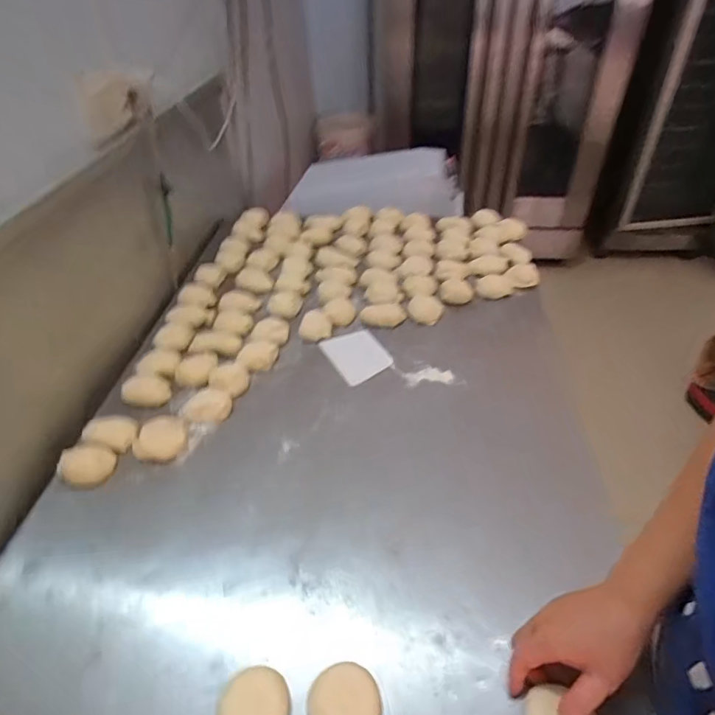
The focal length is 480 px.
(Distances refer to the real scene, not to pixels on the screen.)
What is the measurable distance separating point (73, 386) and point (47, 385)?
49 mm

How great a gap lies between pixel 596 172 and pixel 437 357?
1.86 meters

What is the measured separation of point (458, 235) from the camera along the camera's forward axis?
116.5 cm

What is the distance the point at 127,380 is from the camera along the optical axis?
806 mm

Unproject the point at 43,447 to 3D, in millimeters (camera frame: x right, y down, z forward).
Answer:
(-472, 135, 721)

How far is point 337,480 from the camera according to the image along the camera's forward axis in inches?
27.72

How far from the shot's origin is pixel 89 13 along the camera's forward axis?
2.465 ft

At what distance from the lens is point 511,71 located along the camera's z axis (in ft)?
6.70

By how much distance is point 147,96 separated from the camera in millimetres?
891

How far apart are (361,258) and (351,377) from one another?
398 millimetres

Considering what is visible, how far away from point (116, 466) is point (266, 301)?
0.45m

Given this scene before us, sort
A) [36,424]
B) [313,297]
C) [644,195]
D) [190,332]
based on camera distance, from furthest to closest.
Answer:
[644,195] > [313,297] > [190,332] > [36,424]

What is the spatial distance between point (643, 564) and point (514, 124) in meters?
2.23

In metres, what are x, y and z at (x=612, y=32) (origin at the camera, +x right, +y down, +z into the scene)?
(0.936, -1.196, 1.763)

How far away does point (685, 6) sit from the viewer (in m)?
1.78

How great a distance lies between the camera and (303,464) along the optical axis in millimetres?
718

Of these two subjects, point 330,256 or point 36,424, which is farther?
point 330,256

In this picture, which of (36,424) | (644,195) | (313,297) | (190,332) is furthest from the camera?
(644,195)

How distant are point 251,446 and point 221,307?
0.36 m

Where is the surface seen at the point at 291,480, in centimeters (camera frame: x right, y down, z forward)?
(-9.6, 18.1, 70.2)

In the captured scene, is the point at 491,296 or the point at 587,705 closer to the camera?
the point at 587,705

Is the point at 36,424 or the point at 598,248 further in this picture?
the point at 598,248

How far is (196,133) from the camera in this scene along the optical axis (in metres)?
1.05
